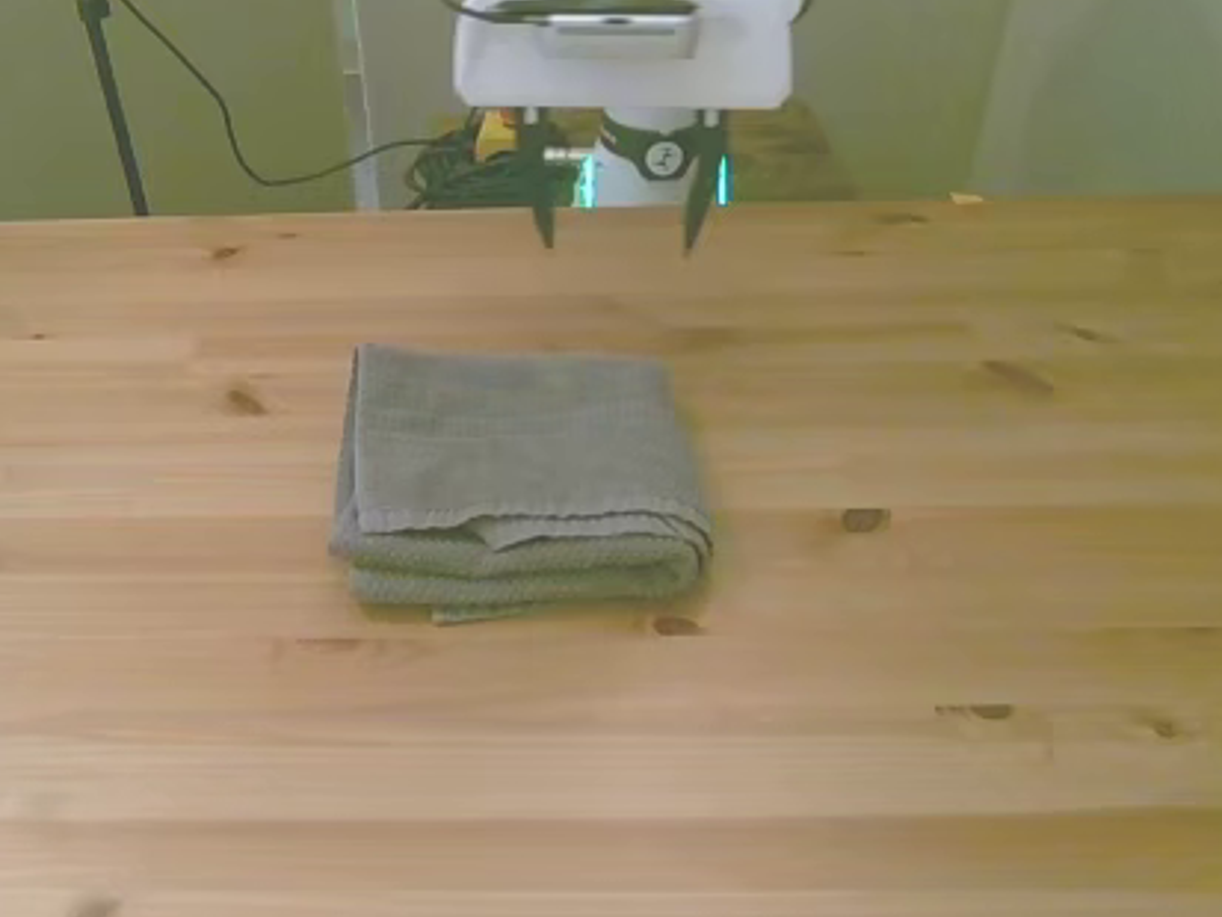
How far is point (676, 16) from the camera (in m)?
0.668
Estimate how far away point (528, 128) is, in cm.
71.2
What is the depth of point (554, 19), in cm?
67.8
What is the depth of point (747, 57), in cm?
66.9
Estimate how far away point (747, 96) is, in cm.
67.7
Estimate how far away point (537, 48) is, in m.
0.684
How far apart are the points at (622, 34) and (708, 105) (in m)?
0.066
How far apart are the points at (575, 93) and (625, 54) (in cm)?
3.7
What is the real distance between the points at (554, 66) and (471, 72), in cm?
5.0
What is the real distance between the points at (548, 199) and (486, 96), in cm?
7.7
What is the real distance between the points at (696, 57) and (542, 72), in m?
0.090
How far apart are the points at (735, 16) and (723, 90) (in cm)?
4.2
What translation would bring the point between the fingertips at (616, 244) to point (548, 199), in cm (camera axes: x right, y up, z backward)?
-4.4, 2.7, 1.7
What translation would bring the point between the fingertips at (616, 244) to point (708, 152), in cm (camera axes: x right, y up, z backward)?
5.0, 5.3, 4.4
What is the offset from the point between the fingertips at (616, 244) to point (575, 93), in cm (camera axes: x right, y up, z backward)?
-3.1, 8.7, 5.4
